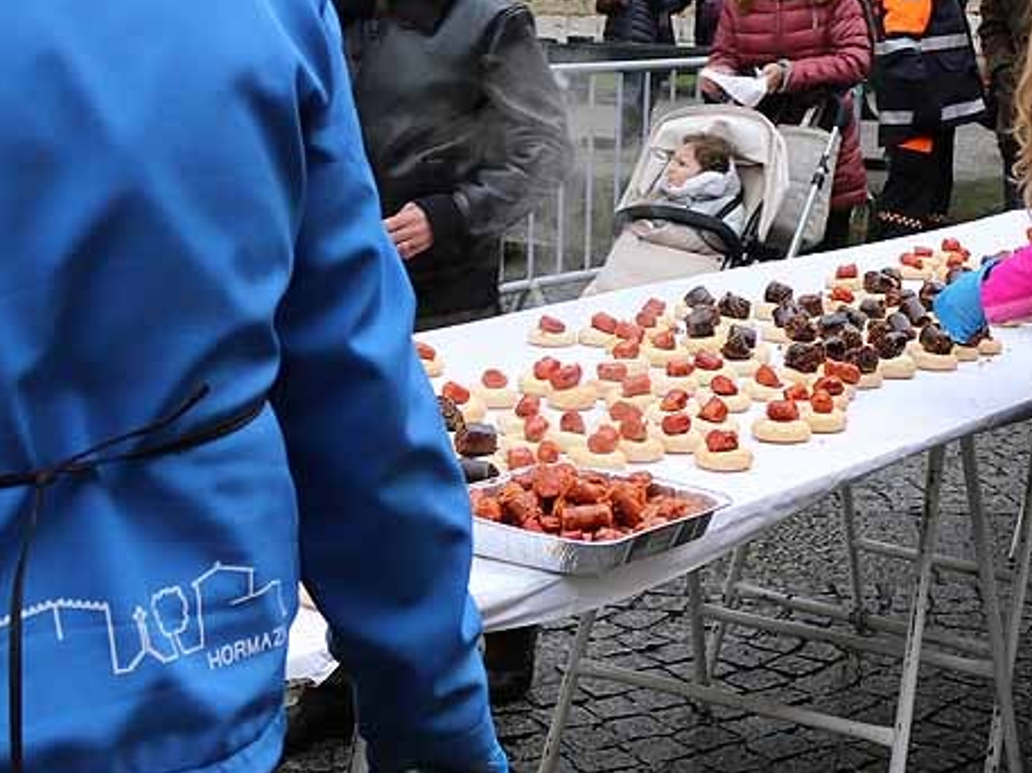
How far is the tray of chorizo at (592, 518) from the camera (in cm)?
325.2
